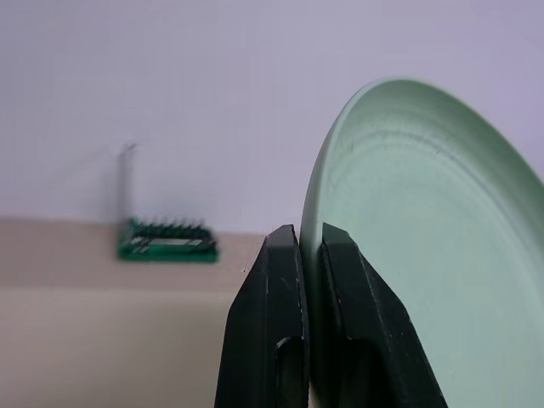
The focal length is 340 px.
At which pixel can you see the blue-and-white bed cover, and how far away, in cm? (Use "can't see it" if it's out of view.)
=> can't see it
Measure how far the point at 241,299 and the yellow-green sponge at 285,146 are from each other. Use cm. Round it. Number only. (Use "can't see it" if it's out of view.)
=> can't see it
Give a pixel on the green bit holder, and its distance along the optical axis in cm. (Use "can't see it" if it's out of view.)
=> 168,241, 55 cm
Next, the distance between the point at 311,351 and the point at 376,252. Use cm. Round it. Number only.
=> 7
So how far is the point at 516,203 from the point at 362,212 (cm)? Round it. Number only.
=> 12
